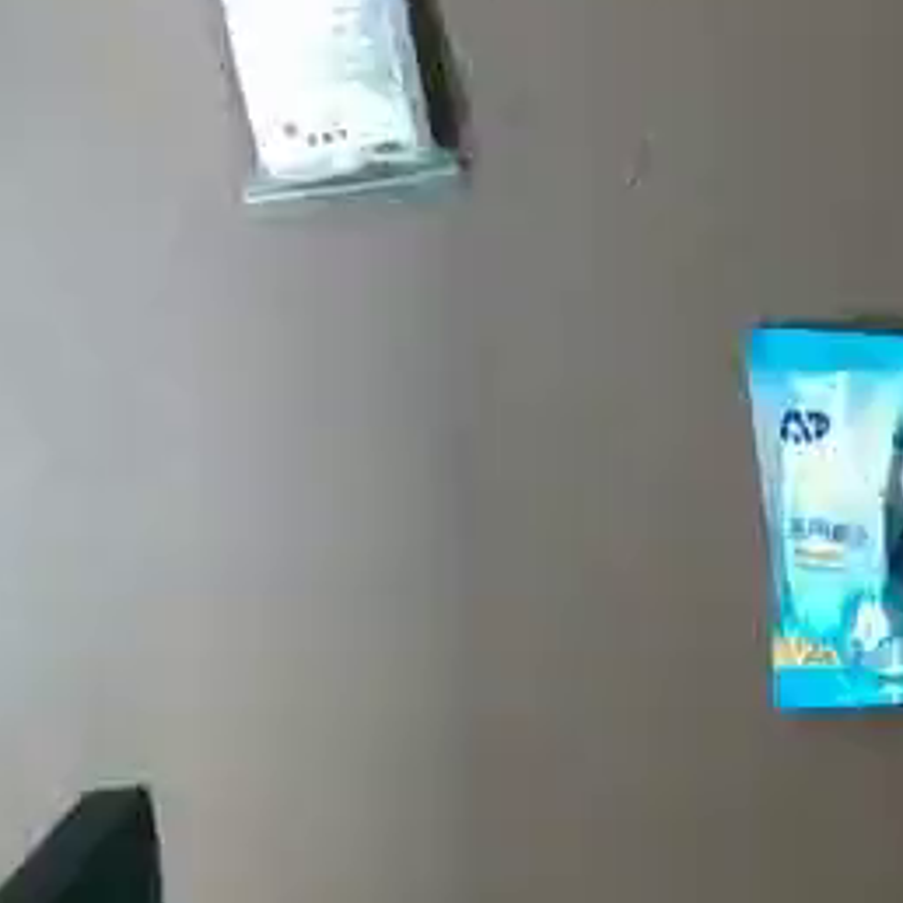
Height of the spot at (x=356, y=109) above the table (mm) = 26
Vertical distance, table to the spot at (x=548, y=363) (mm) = 0
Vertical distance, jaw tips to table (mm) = 446
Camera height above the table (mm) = 590
